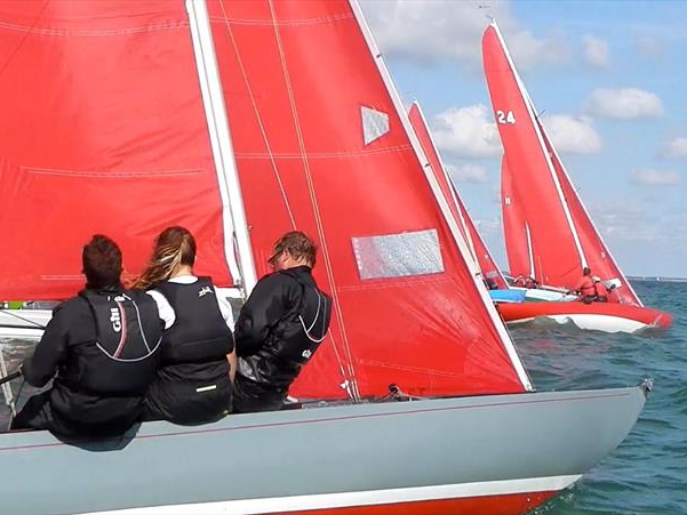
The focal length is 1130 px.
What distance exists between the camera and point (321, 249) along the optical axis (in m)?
7.74

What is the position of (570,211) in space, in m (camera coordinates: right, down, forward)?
(5.99, -1.20, 29.85)

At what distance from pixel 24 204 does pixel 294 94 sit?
204 cm

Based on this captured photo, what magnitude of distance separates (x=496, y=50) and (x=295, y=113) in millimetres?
24091

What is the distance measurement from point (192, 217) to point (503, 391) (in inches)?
93.5

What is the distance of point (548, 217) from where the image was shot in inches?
1167

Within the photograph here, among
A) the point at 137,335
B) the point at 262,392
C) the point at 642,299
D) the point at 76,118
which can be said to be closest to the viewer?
the point at 137,335

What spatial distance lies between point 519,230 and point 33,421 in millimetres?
28731

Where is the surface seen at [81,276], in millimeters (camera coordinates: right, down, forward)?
(-1665, 124, 7158)

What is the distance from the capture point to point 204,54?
7366 mm

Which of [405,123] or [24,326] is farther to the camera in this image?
[24,326]

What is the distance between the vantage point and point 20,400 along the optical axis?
9.19 metres

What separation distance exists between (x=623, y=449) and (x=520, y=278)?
66.0 ft

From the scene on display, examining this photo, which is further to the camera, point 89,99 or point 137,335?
point 89,99

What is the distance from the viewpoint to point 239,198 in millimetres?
7252

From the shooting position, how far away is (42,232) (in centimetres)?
714

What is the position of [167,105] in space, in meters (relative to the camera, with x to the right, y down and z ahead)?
(-1.17, -1.01, 7.47)

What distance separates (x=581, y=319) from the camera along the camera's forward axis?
24992 millimetres

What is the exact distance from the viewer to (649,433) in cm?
1174

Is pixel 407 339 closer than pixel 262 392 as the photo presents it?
No

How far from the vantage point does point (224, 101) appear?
7563mm

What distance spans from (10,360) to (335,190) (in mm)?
6802

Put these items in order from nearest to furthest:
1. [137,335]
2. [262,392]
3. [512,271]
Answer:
1. [137,335]
2. [262,392]
3. [512,271]
